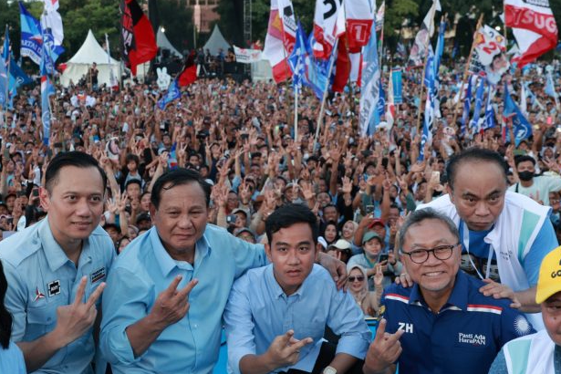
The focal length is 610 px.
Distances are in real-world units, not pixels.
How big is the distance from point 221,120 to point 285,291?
14386 millimetres

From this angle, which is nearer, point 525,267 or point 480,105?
point 525,267

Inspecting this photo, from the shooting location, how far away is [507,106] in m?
12.5

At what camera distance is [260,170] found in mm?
10177

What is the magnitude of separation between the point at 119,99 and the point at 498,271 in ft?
61.9

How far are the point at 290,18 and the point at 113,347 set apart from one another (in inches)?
381

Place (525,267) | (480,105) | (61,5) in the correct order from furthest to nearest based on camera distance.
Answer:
(61,5)
(480,105)
(525,267)

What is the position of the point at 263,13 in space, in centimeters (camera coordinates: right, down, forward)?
(-146, -1407, 5010)

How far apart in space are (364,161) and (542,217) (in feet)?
24.3

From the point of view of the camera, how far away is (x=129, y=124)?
15152mm

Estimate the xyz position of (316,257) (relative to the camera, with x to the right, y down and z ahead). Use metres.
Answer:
(0.20, 0.40, 3.52)

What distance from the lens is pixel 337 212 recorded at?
775cm

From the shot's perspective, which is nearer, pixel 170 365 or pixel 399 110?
pixel 170 365

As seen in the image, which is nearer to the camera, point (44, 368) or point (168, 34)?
point (44, 368)

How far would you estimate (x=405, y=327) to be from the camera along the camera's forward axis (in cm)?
283

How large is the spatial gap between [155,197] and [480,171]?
5.41 ft

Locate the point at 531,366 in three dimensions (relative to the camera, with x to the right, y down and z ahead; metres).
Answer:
(0.85, 0.61, 2.17)

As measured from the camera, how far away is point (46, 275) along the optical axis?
2.80 m

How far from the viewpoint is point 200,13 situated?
51980 millimetres

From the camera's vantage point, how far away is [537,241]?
10.8ft

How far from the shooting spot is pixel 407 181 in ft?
30.6

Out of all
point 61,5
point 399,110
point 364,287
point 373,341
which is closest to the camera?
point 373,341

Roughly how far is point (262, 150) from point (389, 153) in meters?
2.76
